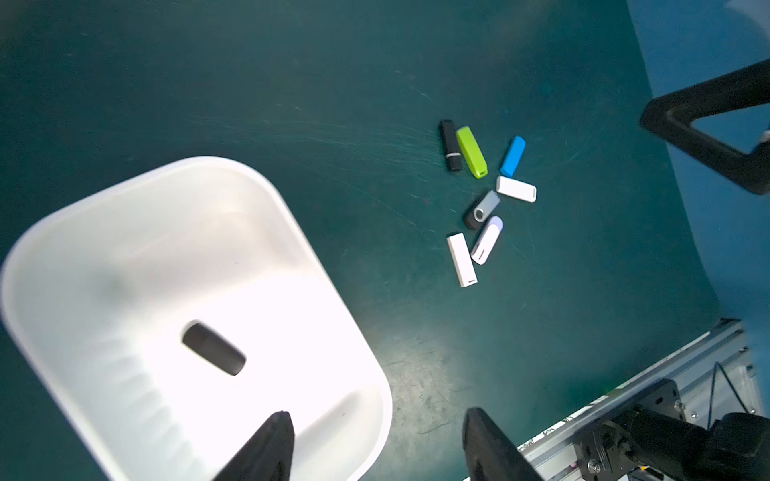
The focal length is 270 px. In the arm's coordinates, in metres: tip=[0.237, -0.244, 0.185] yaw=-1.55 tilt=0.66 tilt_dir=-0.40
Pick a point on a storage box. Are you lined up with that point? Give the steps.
Storage box: pixel (124, 249)
Going straight down, the gripper lands at: (327, 329)
Error right in the picture ≈ -0.159 m
Error up in the picture ≈ 0.065 m
Picture right, in the arm's axes = (cos(yaw), sin(yaw)) = (cos(-1.55), sin(-1.55)) = (0.021, -1.000)
Picture up, in the arm's axes = (-sin(yaw), cos(yaw)) = (1.000, 0.021)
Move = error right × picture right + error up × picture up = -0.159 × (0.021, -1.000) + 0.065 × (1.000, 0.021) = (0.062, 0.160) m
New position = tip + move = (0.237, -0.244) + (0.062, 0.160) = (0.299, -0.084) m
Distance to move = √(0.062² + 0.160²) = 0.172 m
Lined up (within 0.02 m)? 0.172 ≥ 0.02, so no
